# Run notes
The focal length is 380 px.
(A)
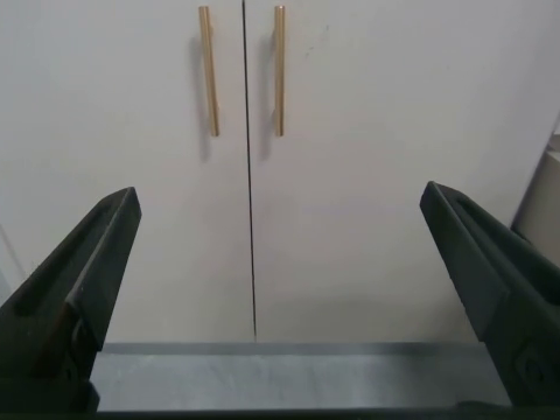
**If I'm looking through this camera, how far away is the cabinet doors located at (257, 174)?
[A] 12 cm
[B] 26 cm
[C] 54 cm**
[C] 54 cm

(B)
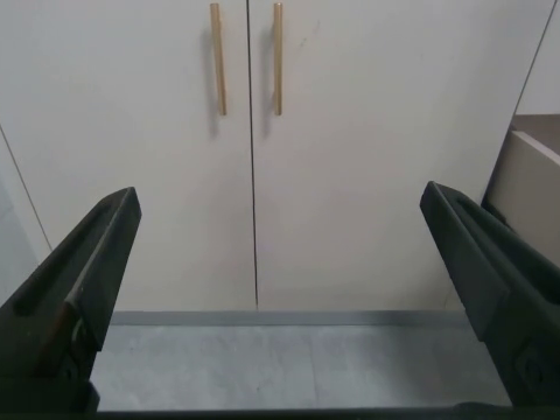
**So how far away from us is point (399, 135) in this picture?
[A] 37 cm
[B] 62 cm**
[B] 62 cm

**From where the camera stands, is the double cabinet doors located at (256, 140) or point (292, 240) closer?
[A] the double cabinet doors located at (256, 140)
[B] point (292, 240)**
[A] the double cabinet doors located at (256, 140)

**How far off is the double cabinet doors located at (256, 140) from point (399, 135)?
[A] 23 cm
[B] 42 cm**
[A] 23 cm

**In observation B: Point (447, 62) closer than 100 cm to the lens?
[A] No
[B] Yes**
[B] Yes

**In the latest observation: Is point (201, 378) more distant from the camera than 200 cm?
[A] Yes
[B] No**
[B] No

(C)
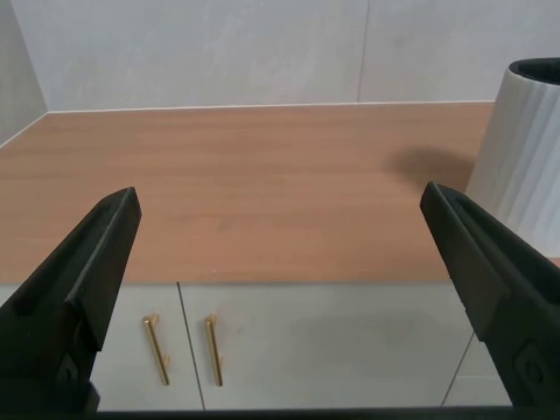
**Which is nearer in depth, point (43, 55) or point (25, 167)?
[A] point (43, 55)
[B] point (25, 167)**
[B] point (25, 167)

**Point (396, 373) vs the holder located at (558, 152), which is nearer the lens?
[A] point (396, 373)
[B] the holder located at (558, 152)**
[B] the holder located at (558, 152)

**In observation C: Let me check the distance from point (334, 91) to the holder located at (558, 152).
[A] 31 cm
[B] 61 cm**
[B] 61 cm

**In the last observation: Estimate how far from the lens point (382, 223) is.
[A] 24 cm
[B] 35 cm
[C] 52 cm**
[C] 52 cm

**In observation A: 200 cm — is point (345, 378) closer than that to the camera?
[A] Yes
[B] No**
[A] Yes

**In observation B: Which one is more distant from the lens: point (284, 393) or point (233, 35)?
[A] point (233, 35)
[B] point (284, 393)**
[B] point (284, 393)

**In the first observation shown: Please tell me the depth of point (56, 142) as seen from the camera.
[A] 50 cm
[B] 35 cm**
[A] 50 cm

